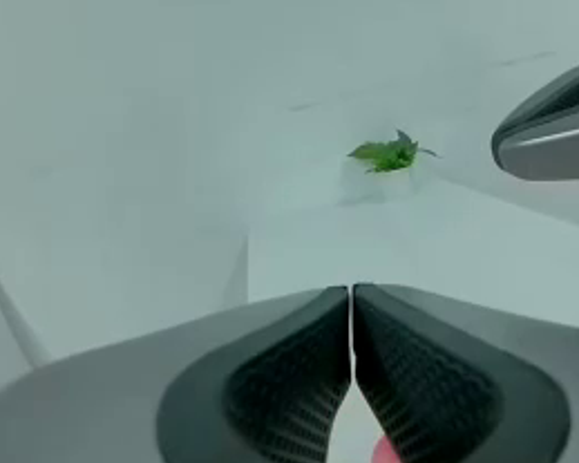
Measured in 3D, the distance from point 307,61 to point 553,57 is 37 inches.
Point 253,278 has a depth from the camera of 28 inches.
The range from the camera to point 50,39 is 30 inches.
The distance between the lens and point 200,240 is 39 inches.
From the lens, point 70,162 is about 34 inches away.
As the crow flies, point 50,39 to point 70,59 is 4 inches.
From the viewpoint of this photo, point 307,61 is 33 inches away.
